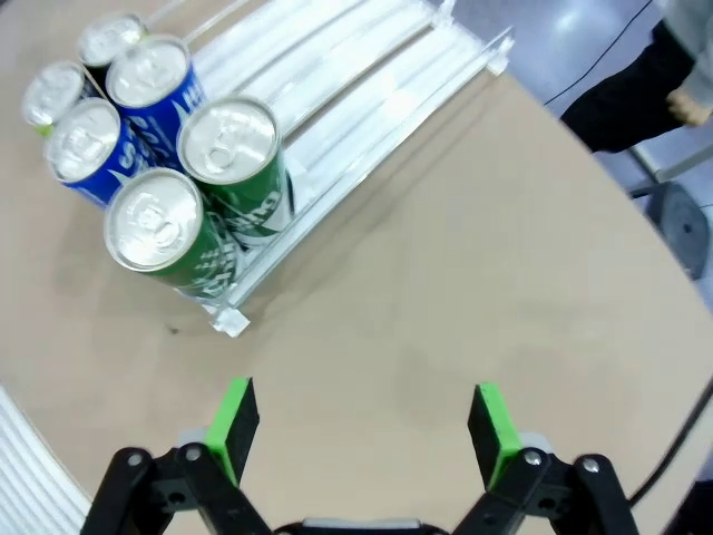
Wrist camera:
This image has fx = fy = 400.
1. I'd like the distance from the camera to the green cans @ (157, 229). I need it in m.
I'd say 0.18 metres.
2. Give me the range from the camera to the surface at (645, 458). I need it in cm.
I'd estimate 32 centimetres.
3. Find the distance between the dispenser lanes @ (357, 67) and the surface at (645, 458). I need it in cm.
Estimated: 51 centimetres.
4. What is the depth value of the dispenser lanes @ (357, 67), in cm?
It's 35 centimetres away.
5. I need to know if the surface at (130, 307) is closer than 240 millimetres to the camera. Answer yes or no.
no
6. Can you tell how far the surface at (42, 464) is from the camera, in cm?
I'd estimate 27 centimetres.
